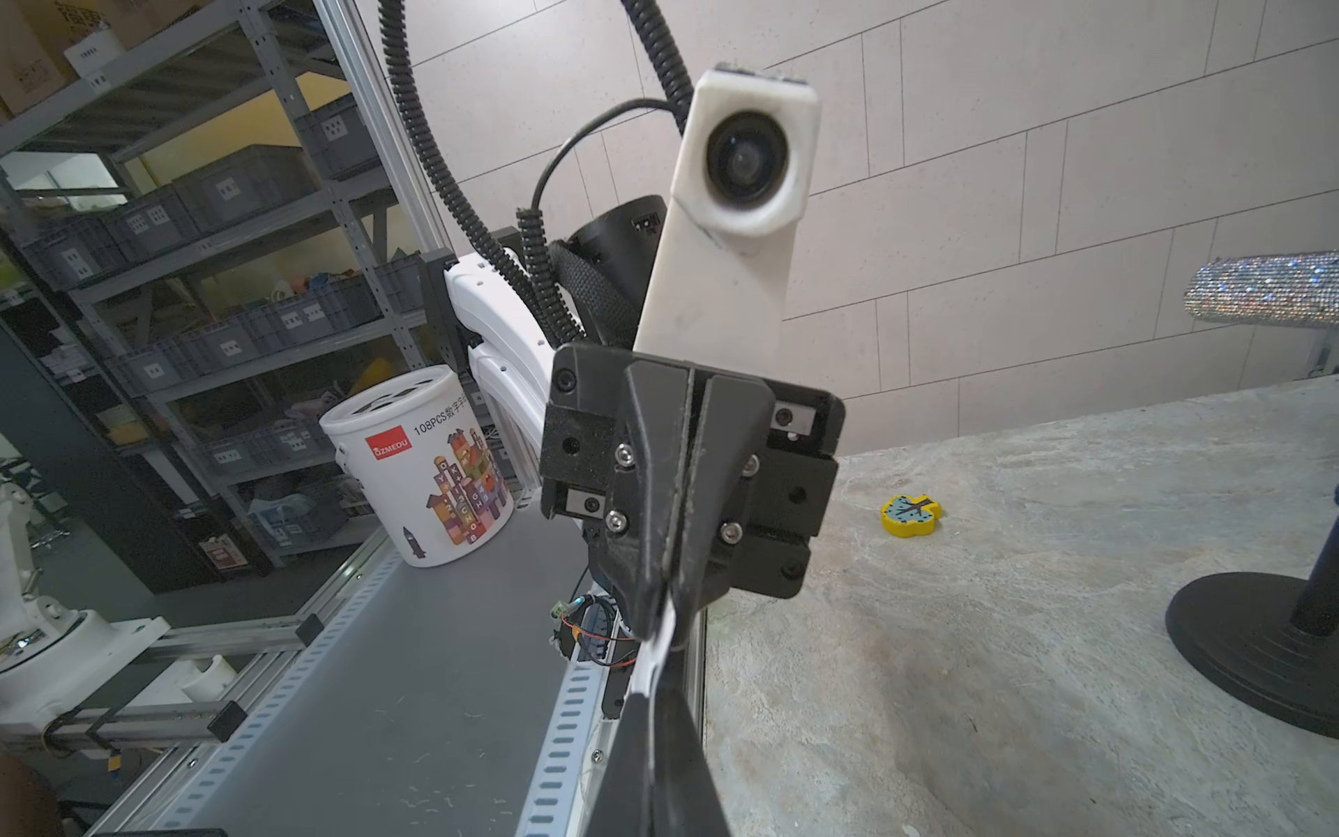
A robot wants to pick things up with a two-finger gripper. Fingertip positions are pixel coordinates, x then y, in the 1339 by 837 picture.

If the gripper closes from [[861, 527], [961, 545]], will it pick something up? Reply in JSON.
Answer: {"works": false, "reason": "slips"}

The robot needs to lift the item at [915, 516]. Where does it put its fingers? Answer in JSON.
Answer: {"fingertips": [[865, 513], [962, 522]]}

